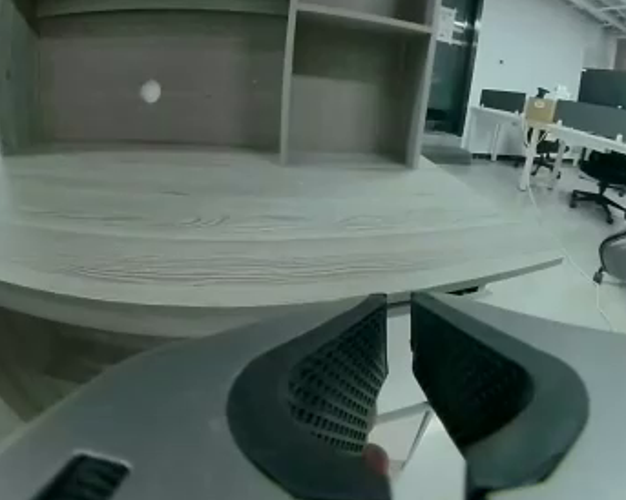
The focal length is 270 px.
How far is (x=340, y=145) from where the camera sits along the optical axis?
57.7 centimetres

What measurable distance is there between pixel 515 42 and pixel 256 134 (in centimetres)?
410.3

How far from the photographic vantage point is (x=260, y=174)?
0.442 metres

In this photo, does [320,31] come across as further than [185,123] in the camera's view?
No

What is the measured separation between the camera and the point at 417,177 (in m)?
0.457

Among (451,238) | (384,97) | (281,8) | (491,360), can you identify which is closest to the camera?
(491,360)

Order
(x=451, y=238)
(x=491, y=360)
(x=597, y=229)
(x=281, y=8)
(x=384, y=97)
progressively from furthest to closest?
(x=597, y=229) > (x=384, y=97) > (x=281, y=8) > (x=451, y=238) > (x=491, y=360)

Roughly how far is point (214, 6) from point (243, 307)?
538mm

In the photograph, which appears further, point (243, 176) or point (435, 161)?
point (435, 161)

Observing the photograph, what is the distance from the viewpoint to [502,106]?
229.9 centimetres

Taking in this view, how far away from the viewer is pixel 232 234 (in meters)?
0.292

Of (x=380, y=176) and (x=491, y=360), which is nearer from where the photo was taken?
(x=491, y=360)

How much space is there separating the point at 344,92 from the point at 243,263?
1.454ft

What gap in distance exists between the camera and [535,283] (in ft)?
3.798

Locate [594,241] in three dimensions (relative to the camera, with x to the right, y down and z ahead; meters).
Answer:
(1.985, 0.096, 1.372)

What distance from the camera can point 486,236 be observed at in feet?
0.927

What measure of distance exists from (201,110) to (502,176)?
10.589ft

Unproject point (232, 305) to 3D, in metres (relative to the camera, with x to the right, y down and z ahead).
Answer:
(-0.058, 0.041, 0.214)

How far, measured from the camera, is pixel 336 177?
44.0 cm

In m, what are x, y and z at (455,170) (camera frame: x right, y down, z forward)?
(1.585, -0.850, 2.729)

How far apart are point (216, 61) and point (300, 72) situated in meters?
0.173

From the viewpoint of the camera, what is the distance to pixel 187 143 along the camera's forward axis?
1.867 feet

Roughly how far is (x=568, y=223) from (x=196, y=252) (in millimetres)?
2512
